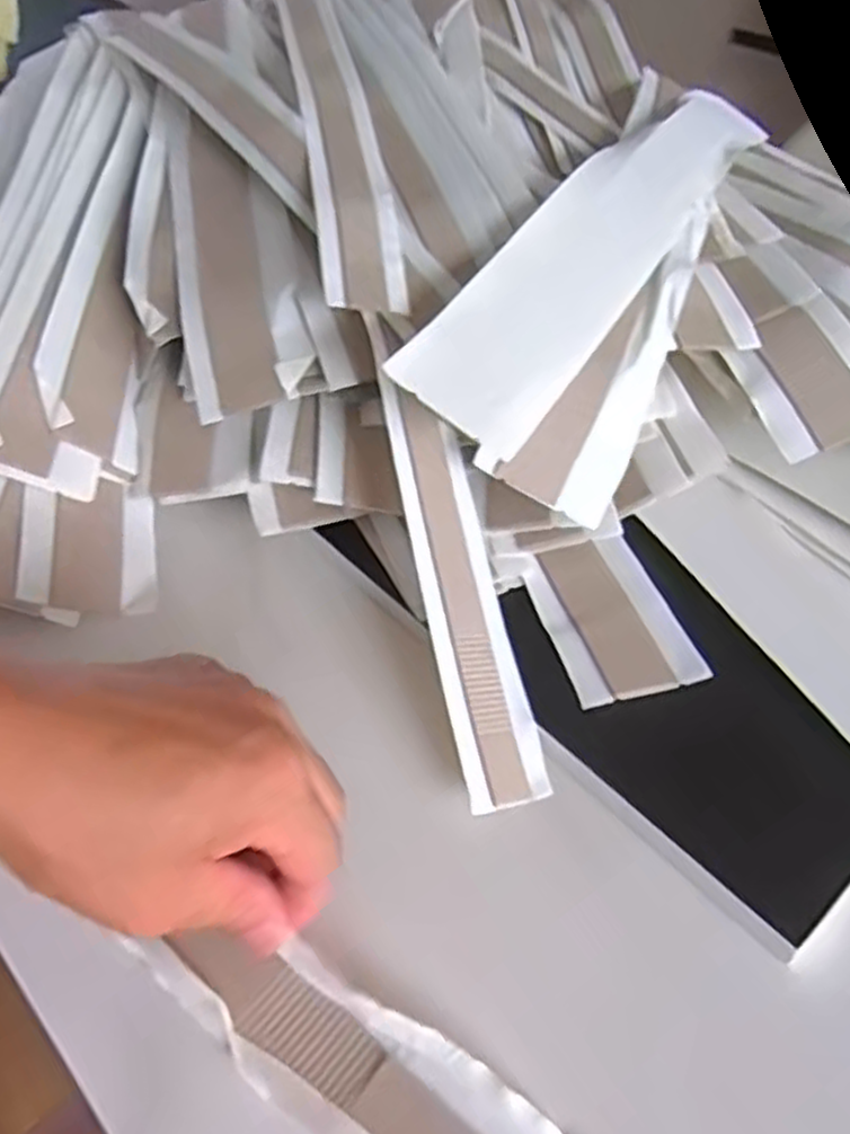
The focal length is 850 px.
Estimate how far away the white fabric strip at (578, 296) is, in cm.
44.5
